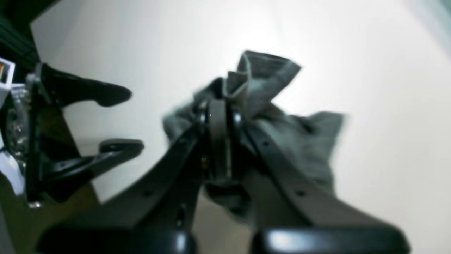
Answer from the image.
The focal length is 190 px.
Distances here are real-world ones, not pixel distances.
Query: Between the spot at x=419, y=193 and the spot at x=117, y=82, what's the distance? Tell me briefly.
Result: Roughly 530 millimetres.
Query: What distance is the spot at x=419, y=193 from the camera at? Tell me briefly.
Result: The depth is 283 millimetres.
Query: From where this photo was taken, how far away is the spot at x=264, y=20? Tell me briefly.
Result: About 370 millimetres from the camera.
Query: how far apart the spot at x=179, y=64 and the spot at x=119, y=34
Tell me briefly.
Result: About 151 millimetres, straight-line.
Query: For the log: distance between the spot at x=264, y=20 and the spot at x=399, y=168? Tell me briefly.
Result: That's roughly 338 millimetres.
Query: Depth to the spot at x=89, y=41, please. Tell me briefly.
Result: Maybe 394 millimetres.
Query: How much distance separates the camera from the spot at x=179, y=64? Tell me briefly.
Result: Somewhere near 361 millimetres.
Query: Of the spot at x=117, y=82 and the spot at x=399, y=168, which is a longer way from the camera? Tell me briefly.
Result: I think the spot at x=117, y=82.
